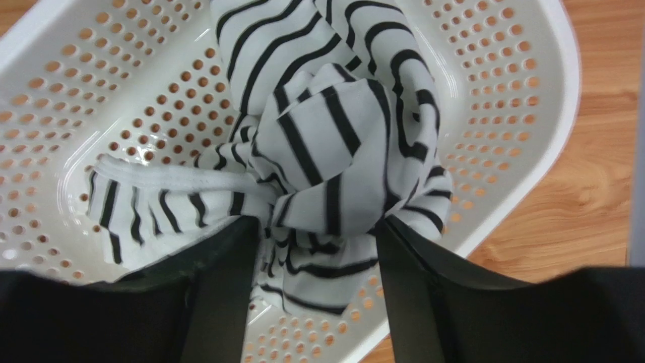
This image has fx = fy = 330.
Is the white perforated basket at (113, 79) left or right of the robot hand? Confirmed: left.
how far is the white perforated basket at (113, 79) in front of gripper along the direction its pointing Close to 3.6 inches.
